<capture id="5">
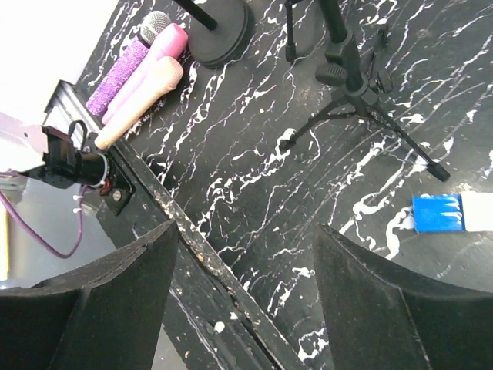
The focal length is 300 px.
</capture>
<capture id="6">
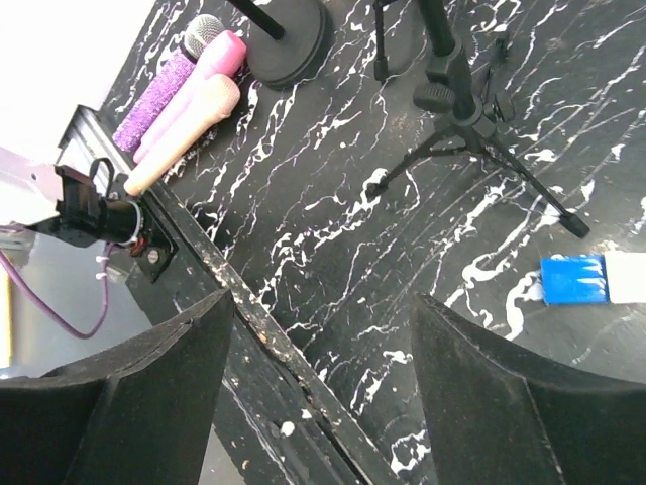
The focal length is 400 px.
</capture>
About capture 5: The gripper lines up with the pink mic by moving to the left.
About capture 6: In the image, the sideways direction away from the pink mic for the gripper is right.
